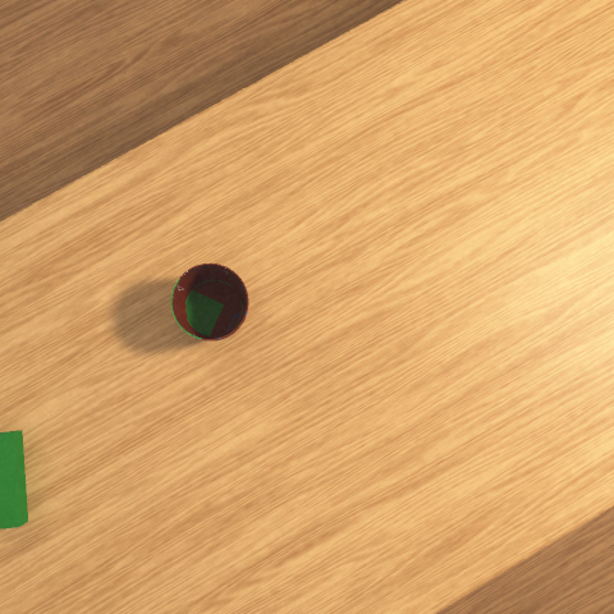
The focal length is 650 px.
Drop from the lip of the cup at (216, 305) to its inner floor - 54 mm
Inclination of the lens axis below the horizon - 82 deg
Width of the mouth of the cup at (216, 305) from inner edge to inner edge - 64 mm
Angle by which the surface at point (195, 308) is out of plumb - 90 deg
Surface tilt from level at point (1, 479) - 0 deg
